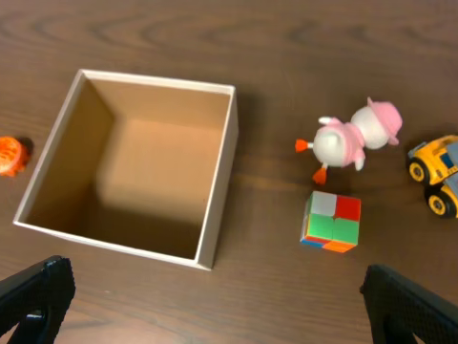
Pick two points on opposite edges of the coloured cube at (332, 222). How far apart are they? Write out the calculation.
True size ≈ 5.4 cm
Edges: (304, 217), (359, 227)
Apparent size = √((359 − 304)² + (227 − 217)²) = 56 px
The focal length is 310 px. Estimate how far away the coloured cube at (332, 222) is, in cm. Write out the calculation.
Distance from the camera = focal length × true size ÷ apparent size = 310 × 5.4 ÷ 56 = 29.9 cm
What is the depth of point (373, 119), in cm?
35.5
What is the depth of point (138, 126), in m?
0.441
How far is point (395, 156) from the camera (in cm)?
38.8
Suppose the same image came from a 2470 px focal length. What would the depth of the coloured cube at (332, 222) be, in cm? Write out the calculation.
Distance from the camera = focal length × true size ÷ apparent size = 2470 × 5.4 ÷ 56 = 238.2 cm
